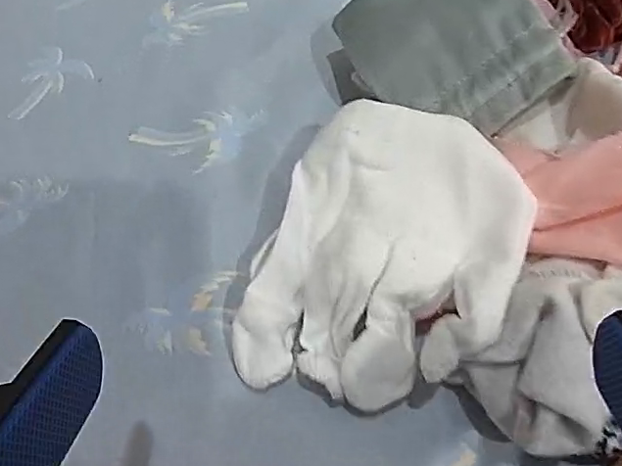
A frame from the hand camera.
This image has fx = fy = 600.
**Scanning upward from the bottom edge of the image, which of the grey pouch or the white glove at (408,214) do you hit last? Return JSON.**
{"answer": "the grey pouch"}

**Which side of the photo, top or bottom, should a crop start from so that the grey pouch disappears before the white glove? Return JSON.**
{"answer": "top"}

